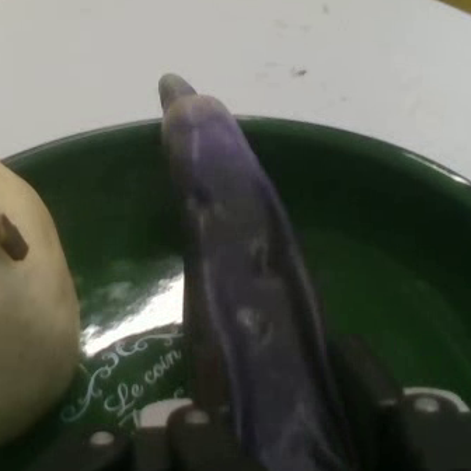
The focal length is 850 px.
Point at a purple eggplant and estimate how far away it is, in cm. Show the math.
Location: (254, 331)
Opposite edges: (183, 316), (310, 284)
Apparent size = √((310 − 183)² + (316 − 284)²) = 131 px
True size ≈ 2.8 cm
Distance from the camera = focal length × true size ÷ apparent size = 850 × 2.8 ÷ 131 = 18.2 cm
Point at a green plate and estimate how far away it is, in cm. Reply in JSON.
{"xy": [425, 268], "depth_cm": 25.5}
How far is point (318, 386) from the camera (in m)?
0.169
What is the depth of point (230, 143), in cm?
20.8
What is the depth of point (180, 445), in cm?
12.8
